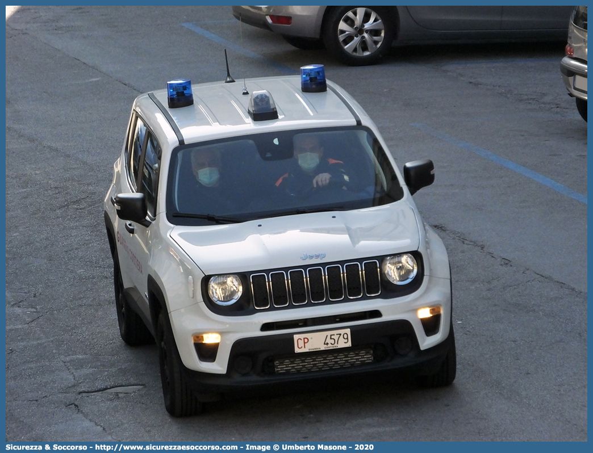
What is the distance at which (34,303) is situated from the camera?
1689 cm

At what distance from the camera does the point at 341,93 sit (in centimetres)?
1431

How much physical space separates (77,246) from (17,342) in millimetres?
4429

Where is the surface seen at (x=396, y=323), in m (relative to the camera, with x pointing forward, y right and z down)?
(11.11, 0.56, 0.55)

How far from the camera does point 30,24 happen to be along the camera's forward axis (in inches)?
1633

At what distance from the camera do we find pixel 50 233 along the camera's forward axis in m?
20.5

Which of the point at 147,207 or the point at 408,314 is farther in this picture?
the point at 147,207

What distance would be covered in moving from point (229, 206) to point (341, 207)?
698 millimetres

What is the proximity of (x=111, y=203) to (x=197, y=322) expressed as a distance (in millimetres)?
4491

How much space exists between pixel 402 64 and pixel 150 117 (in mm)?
19372

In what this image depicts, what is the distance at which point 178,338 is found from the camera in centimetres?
1123

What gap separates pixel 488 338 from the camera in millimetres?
14055

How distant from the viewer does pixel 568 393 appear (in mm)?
12133

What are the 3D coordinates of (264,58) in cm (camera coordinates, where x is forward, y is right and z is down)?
(3434, -56, -291)

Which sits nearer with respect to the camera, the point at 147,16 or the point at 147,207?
the point at 147,207

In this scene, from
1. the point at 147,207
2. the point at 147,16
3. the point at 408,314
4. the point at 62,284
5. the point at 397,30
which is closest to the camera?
the point at 408,314

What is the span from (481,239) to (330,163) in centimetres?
565

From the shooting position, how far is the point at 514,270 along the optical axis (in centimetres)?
1662

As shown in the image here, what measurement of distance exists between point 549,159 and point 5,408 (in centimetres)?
1125

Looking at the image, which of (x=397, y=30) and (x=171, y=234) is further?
(x=397, y=30)

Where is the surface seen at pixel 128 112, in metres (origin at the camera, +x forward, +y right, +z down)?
(28.98, -2.45, -1.67)

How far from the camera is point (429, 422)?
452 inches

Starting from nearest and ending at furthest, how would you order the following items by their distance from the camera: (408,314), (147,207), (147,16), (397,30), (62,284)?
(408,314)
(147,207)
(62,284)
(397,30)
(147,16)
